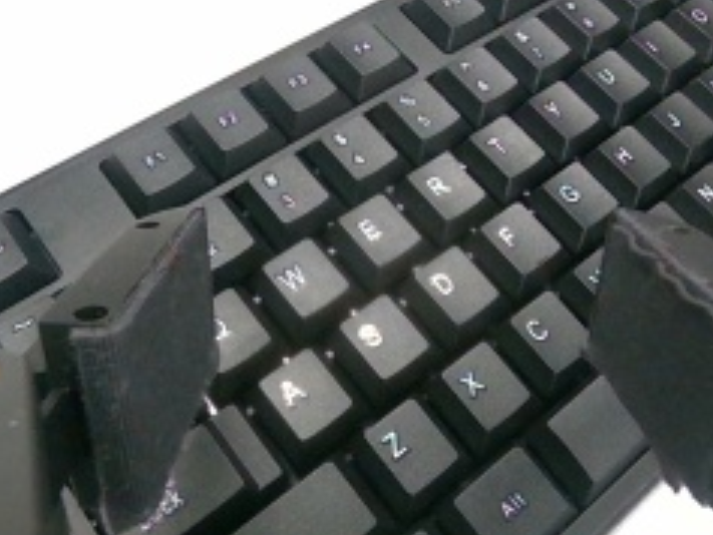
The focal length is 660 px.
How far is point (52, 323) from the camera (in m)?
0.07
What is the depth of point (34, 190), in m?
0.14
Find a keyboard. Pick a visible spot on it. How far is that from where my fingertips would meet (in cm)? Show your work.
Where the fingertips would meet: pixel (390, 287), depth ≈ 10.8 cm
Keyboard: pixel (410, 160), depth ≈ 14.9 cm
Forward = object depth - fingertip depth = 14.9 - 10.8 = 4.1 cm
Right of the fingertips ≈ 0.6 cm
Down from the fingertips ≈ -3.1 cm
Distance = sqrt(forward^2 + right^2 + down^2) = sqrt(4.1^2 + 0.6^2 + (-3.1)^2) = 5.2 cm
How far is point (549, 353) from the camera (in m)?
0.13
